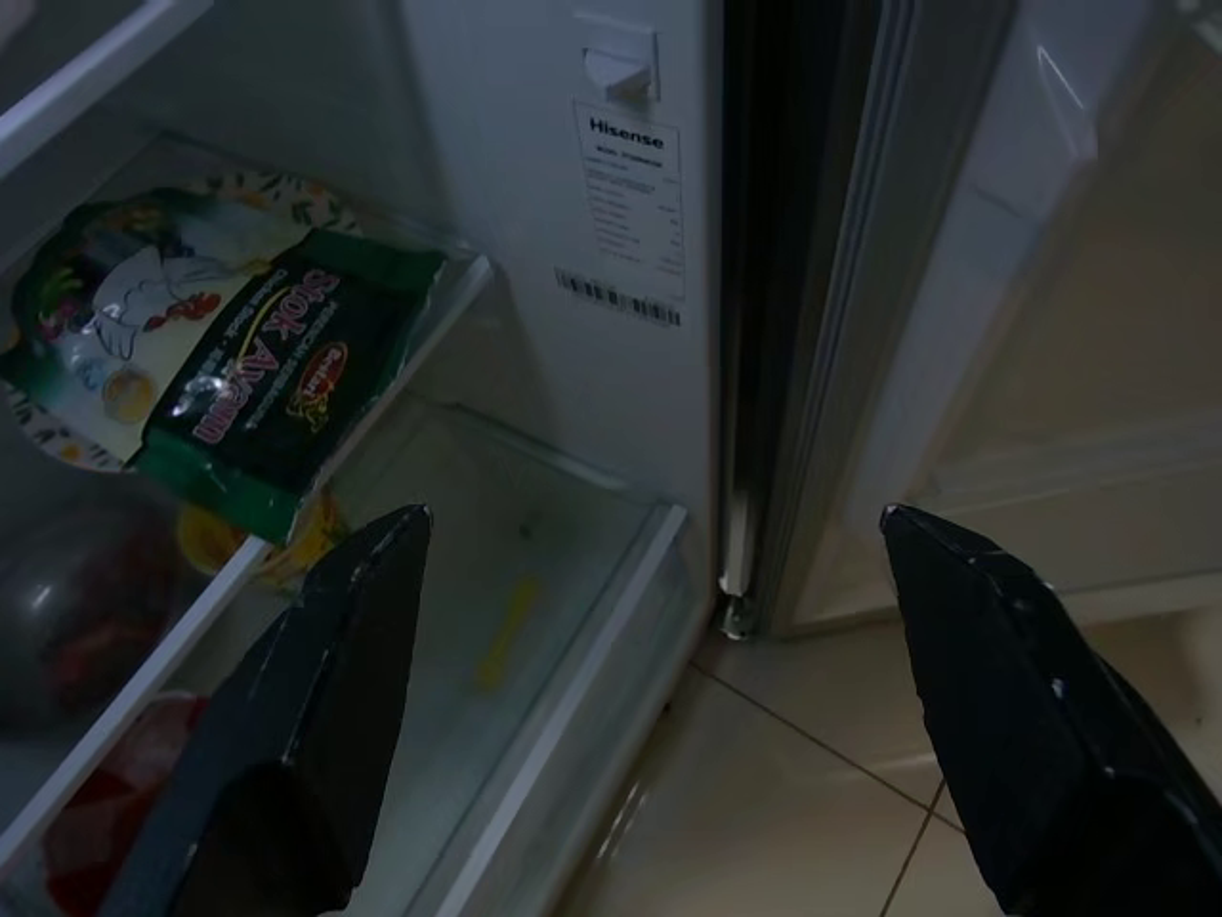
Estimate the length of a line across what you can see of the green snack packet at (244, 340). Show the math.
Real size ≈ 19.7 cm
Opposite edges: (52, 237), (368, 406)
Apparent size = √((368 - 52)² + (406 - 237)²) = 358 px
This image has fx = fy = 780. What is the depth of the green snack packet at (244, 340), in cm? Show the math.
Distance from the camera = focal length × real size / apparent size = 780 × 19.7 / 358 = 42.9 cm
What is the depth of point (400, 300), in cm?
44.0
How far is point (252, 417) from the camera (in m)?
0.404
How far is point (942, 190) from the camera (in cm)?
28.3
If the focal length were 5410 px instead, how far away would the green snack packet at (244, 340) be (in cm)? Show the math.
Distance from the camera = focal length × real size / apparent size = 5410 × 19.7 / 358 = 297.7 cm
